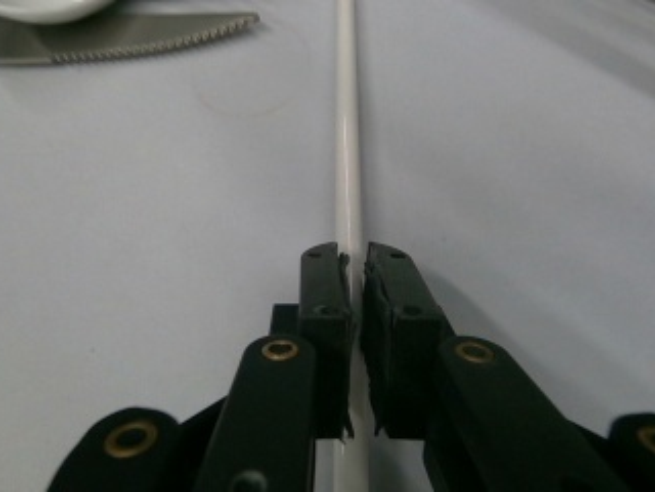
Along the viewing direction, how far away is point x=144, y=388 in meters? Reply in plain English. The depth at point x=144, y=388 is 0.110 m.
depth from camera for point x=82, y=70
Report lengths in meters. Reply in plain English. The range from the camera to point x=82, y=70 is 0.147 m.
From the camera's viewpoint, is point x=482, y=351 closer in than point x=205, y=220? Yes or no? yes
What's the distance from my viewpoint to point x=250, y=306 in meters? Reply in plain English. From the lens, point x=250, y=306 is about 0.116 m away.
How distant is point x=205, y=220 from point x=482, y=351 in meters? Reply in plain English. Straight-line distance, point x=482, y=351 to point x=205, y=220: 0.084 m.
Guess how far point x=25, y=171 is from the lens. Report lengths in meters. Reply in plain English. Point x=25, y=171 lies at roughly 0.135 m from the camera.
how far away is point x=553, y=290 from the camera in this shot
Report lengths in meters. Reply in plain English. The distance from the camera to point x=553, y=290 is 0.112 m.
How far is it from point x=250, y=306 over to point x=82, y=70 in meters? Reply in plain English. The actual distance between point x=250, y=306 and point x=82, y=70 is close to 0.103 m.
